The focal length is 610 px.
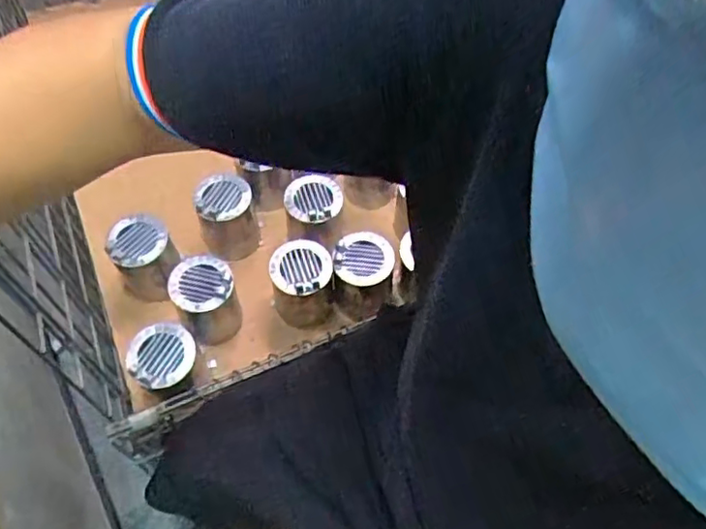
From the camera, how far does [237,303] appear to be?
909mm

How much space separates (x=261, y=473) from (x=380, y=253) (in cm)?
33.6

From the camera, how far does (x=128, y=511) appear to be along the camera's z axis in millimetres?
1150

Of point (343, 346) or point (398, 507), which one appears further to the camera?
point (343, 346)

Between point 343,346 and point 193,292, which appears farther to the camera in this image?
point 193,292

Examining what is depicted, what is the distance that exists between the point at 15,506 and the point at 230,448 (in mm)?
268

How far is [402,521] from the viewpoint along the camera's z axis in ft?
1.678

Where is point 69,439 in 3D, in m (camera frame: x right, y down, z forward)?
(-0.468, 0.288, 1.008)

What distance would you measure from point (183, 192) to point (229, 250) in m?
0.114

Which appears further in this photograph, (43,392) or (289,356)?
(43,392)

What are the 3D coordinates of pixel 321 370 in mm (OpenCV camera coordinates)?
(-38, 127, 729)

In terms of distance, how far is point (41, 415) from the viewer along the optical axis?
0.944m

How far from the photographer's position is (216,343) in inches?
35.64

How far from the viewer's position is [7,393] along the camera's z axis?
0.880m

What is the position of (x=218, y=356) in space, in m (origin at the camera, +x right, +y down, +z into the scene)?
(-0.198, 0.134, 0.896)

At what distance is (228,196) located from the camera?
892 mm

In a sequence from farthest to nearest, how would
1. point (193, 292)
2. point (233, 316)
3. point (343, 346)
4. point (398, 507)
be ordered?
point (233, 316) → point (193, 292) → point (343, 346) → point (398, 507)

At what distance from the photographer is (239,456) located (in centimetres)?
66.5

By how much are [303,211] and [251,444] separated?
1.125ft

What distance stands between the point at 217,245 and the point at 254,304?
0.108 m

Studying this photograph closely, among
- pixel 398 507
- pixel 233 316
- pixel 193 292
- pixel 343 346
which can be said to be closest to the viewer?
pixel 398 507

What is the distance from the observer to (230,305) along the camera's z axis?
35.52 inches

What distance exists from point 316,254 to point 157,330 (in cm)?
23.5
